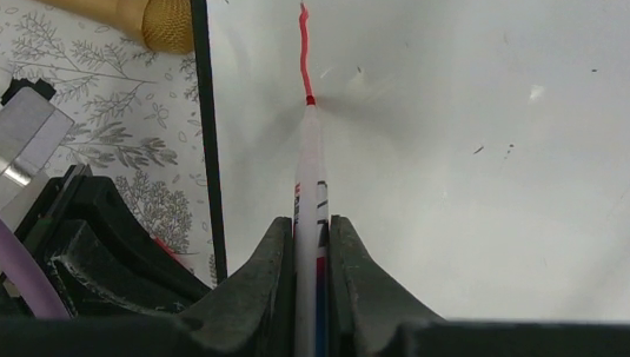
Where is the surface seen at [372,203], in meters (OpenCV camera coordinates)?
(0.023, 0.010, 0.206)

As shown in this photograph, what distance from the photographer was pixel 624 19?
0.482 ft

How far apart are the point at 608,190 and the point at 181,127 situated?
29.1cm

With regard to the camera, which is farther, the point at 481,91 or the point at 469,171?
the point at 469,171

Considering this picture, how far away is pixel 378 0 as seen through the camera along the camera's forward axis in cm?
15.6

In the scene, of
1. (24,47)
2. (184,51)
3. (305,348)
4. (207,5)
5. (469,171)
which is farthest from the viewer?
(24,47)

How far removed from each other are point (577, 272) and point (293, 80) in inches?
5.57

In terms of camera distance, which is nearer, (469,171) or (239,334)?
(239,334)

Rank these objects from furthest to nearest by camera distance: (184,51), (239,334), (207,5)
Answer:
(184,51) → (207,5) → (239,334)

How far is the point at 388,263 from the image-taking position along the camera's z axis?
0.226 m

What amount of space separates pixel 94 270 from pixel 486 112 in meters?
0.176

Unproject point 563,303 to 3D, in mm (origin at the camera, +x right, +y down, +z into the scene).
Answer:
(109, 55, 224)

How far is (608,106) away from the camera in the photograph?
0.164 metres

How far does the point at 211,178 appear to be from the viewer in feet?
0.693

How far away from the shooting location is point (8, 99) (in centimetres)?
20.3

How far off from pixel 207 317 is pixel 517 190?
0.480 feet

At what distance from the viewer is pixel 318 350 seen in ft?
0.321

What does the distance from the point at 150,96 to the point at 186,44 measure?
0.052 meters

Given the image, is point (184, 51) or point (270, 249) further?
point (184, 51)

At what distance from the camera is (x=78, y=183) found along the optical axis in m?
0.244

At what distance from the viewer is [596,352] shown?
3.3 cm

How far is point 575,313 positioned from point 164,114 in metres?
0.301

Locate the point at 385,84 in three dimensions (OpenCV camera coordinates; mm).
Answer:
(24, -32, 173)
